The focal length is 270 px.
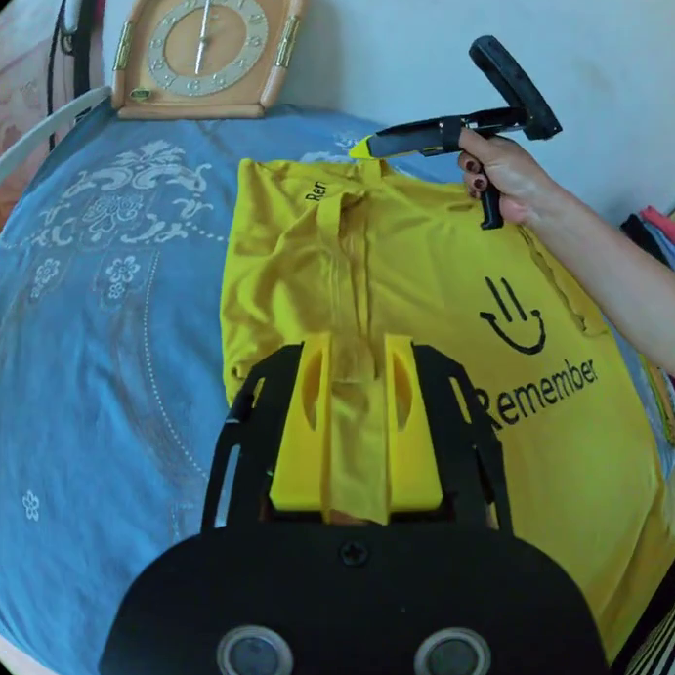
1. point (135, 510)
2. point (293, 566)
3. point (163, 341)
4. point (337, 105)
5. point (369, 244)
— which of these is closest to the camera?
point (293, 566)

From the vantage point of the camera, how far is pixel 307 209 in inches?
16.86

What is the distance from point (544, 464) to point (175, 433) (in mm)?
498

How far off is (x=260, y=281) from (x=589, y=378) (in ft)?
2.226

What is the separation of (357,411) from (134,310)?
0.307 metres

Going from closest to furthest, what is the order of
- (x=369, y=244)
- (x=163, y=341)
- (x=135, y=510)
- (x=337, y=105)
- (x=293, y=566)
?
1. (x=293, y=566)
2. (x=135, y=510)
3. (x=163, y=341)
4. (x=369, y=244)
5. (x=337, y=105)

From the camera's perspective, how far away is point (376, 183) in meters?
0.549

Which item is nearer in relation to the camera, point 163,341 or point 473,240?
point 163,341

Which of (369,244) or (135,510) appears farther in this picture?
(369,244)

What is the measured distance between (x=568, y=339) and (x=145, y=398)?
764 mm

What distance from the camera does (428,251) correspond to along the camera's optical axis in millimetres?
480

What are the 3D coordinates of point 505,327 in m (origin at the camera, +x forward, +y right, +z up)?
(0.435, 0.301, 0.019)

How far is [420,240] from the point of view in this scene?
0.490 meters

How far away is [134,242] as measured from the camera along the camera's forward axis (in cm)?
34.2

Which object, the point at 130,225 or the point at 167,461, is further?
the point at 130,225

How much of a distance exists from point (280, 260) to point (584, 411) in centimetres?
61.8

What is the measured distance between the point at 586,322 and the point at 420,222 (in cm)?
51.8

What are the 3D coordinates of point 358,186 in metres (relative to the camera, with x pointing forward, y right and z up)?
(0.521, 0.040, 0.316)

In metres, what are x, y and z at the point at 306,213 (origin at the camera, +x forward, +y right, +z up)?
(0.415, -0.052, 0.200)

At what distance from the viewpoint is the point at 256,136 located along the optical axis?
565 millimetres

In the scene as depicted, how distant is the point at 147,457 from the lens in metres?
0.223

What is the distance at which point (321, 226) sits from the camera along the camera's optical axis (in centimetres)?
41.9

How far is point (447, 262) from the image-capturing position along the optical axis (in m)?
0.479
